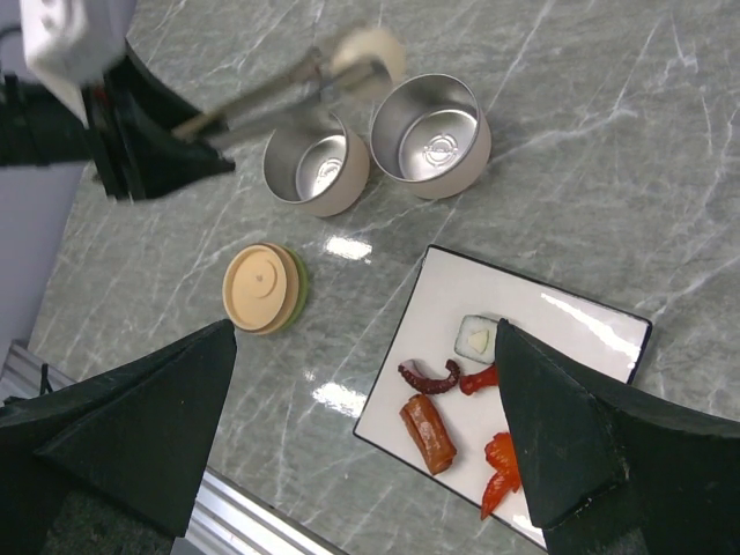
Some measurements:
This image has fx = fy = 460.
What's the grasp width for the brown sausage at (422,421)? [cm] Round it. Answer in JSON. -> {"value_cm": 3}
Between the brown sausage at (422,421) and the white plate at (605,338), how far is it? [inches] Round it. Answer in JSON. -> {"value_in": 7}
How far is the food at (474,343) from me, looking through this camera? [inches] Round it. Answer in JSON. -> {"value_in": 17}
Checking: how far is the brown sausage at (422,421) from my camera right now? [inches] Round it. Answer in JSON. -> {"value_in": 17}
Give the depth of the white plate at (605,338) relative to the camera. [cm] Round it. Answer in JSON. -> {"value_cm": 39}
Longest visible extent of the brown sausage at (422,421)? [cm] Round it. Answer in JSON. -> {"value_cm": 7}
